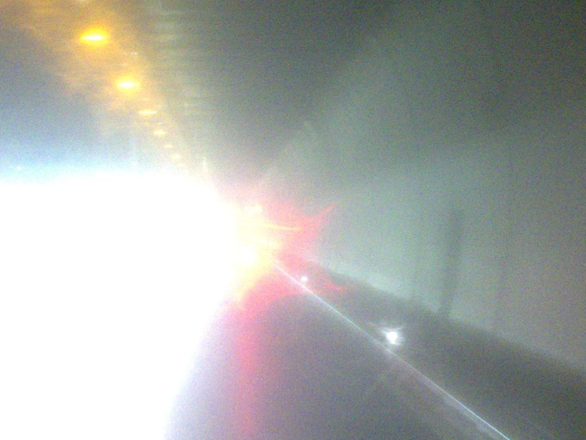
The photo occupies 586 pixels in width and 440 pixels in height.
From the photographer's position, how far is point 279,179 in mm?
28749

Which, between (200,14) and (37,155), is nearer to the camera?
(200,14)

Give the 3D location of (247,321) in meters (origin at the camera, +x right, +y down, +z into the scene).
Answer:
(-0.72, 1.59, 28.61)

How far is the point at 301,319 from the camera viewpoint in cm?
2867

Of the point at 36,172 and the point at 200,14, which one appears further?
the point at 36,172

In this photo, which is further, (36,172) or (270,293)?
(36,172)

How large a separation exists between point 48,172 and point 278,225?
44274 mm

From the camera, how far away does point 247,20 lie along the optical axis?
99.9ft

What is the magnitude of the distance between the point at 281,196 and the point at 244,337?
7.49 ft

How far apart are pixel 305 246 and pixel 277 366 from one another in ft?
6.37

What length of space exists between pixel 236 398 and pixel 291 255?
7.92 ft

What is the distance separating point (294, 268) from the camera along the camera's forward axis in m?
28.6

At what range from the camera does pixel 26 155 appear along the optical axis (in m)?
71.6

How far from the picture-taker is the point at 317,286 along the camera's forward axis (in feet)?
94.1

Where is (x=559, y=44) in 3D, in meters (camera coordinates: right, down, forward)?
(2.70, -1.77, 18.55)

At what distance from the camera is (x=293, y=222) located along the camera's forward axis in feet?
93.9

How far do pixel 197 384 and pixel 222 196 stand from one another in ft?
9.70

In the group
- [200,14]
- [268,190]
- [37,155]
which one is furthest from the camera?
[37,155]

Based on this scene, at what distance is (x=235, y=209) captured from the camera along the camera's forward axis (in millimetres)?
28602

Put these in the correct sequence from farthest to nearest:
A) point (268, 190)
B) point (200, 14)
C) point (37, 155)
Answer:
point (37, 155)
point (200, 14)
point (268, 190)

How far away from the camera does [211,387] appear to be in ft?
93.7

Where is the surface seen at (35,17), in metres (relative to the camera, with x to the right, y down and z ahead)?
(-4.28, -3.35, 30.23)

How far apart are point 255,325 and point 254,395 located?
3.63ft
